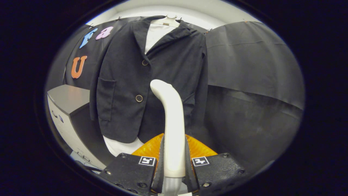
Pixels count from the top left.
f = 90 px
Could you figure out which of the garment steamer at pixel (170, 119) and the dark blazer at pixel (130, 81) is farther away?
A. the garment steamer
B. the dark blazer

B.

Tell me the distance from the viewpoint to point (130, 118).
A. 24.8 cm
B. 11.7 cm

A.

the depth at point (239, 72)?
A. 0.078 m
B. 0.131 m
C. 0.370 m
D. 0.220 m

C.

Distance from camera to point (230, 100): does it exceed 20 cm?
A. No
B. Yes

B.

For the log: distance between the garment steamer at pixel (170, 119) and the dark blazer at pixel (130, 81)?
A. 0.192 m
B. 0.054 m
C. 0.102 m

A.

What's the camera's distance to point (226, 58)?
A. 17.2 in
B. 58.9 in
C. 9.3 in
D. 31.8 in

A.

